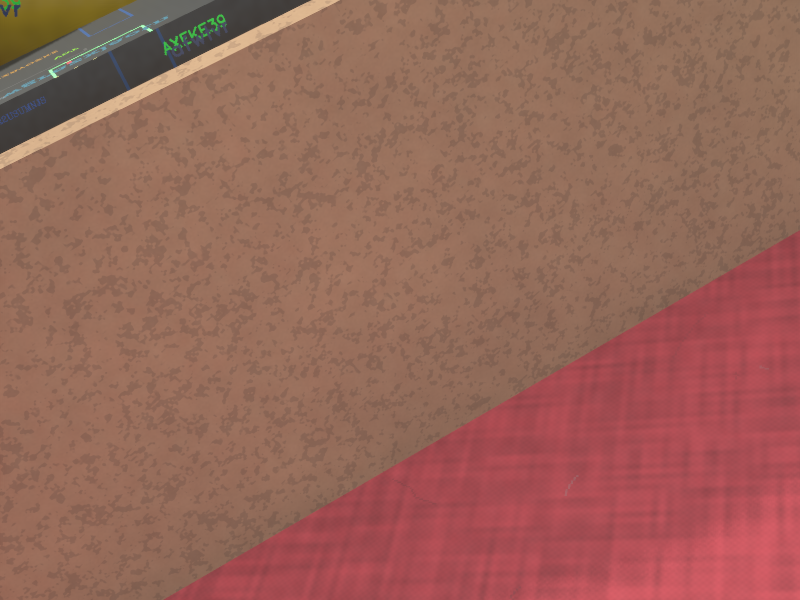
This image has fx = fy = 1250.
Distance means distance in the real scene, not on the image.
A straight line from the point at column 207, row 504 to the point at column 710, row 230 would be 14.8 cm long.
The range from the camera to the point at column 172, row 369 is 28.0 cm.
The distance of the point at column 51, row 307 from the point at column 172, row 369 is about 3.2 cm.
The point at column 51, row 307 appears at a camera distance of 26.0 cm.
